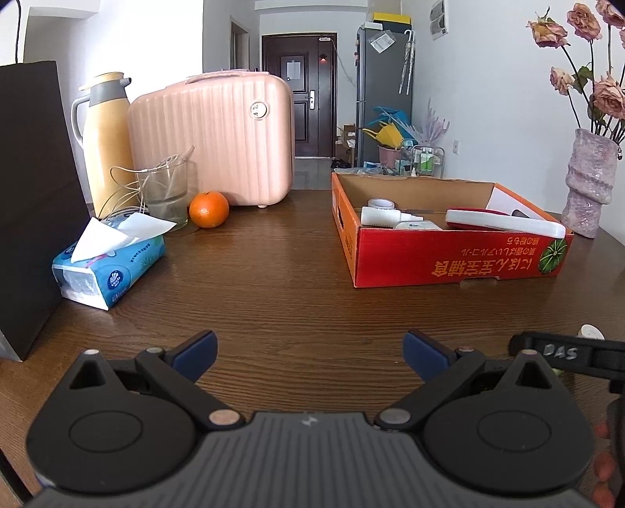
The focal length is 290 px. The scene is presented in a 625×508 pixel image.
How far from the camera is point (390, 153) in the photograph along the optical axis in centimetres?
243.4

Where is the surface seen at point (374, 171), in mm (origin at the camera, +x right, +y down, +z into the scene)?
(612, -853, 2665)

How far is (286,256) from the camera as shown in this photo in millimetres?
372

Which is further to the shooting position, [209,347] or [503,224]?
[503,224]

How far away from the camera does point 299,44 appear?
3.649 metres

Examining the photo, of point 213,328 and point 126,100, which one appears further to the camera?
point 126,100

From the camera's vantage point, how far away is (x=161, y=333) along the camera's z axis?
0.811 ft

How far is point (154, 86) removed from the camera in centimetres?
215.1

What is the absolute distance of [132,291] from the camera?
301 mm

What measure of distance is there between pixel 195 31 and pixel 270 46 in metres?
2.256

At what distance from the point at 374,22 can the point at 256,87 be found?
3034 mm

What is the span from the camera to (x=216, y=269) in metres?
0.344

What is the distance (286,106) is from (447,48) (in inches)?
77.45

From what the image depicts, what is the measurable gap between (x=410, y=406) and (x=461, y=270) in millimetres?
282

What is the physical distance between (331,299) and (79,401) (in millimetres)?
259

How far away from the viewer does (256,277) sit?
331mm

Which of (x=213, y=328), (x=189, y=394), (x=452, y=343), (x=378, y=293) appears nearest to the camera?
(x=189, y=394)

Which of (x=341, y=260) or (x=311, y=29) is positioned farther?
(x=311, y=29)

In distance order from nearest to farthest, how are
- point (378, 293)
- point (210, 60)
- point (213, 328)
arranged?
point (213, 328)
point (378, 293)
point (210, 60)

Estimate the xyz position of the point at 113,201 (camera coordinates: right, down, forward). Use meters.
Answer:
(-0.403, -0.122, 0.491)

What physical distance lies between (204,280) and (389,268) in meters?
0.208

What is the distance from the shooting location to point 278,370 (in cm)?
21.7

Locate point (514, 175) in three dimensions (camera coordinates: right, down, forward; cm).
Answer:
(92.1, -38.3, 104.6)
